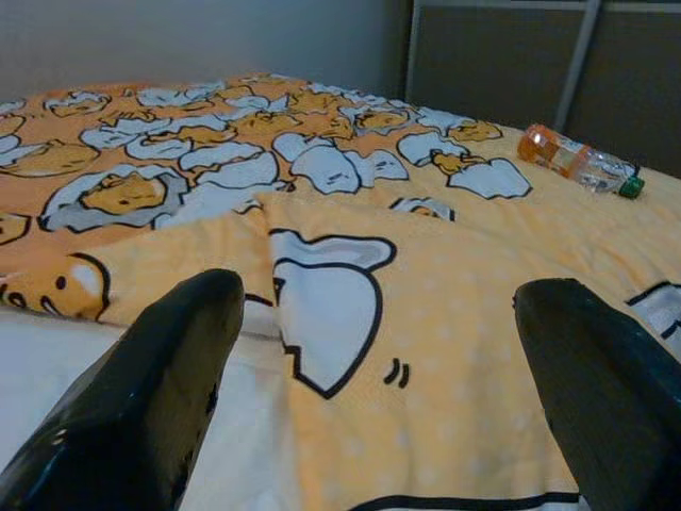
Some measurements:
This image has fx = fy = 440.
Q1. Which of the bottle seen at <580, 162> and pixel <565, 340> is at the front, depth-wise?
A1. Pixel <565, 340>.

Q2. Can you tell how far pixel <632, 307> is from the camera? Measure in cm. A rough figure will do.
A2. 41 cm.

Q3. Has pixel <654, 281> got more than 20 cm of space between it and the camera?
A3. Yes.

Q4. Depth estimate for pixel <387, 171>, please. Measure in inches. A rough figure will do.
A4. 24 in.

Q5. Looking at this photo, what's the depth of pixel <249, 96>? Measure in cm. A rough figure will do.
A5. 105 cm.

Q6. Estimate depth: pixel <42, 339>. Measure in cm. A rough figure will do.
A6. 35 cm.

